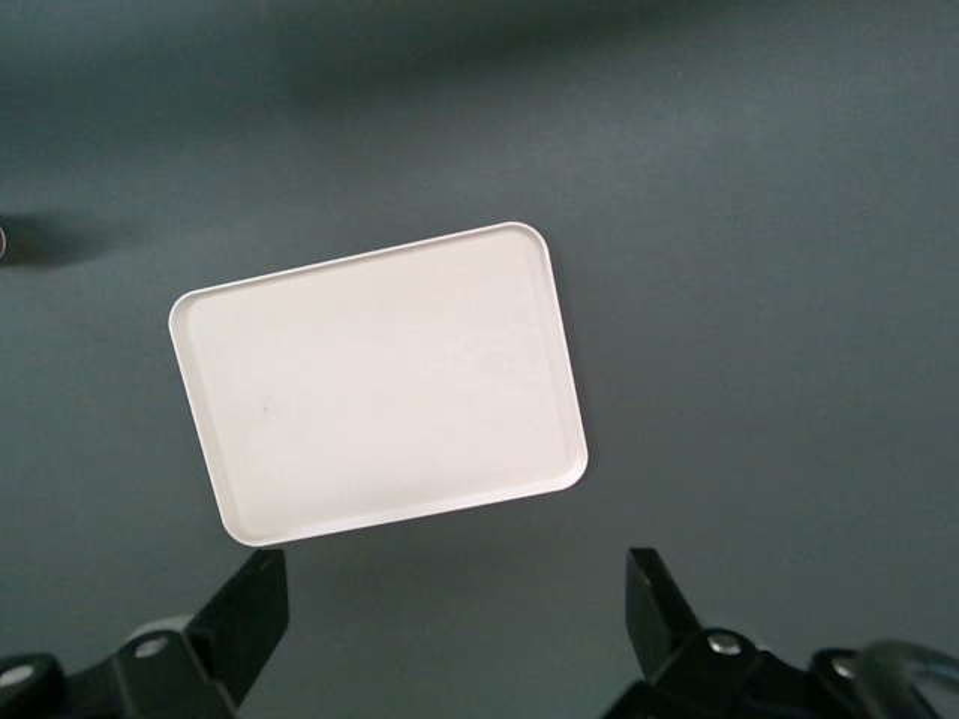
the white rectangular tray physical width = 11 inches
